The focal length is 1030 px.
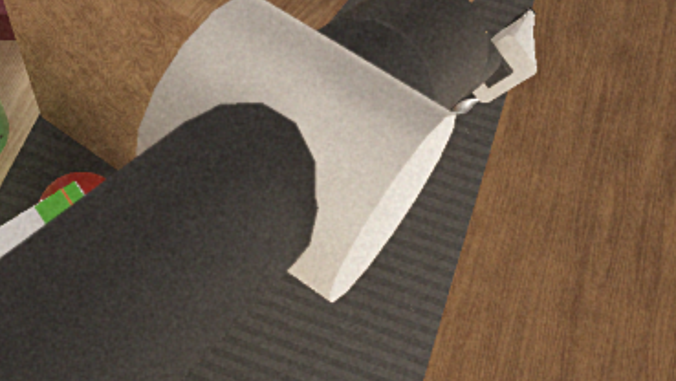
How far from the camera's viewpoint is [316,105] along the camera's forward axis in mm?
410

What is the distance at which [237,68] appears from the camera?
415mm

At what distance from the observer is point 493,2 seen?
1001mm

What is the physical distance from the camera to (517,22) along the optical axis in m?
0.63

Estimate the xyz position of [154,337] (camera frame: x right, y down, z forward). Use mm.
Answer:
(-58, 47, 327)

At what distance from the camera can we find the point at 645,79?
6.271ft

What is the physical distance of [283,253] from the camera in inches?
15.33

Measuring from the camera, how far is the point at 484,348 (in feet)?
5.48

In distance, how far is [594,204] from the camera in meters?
1.80

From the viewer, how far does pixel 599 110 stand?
1.88 m
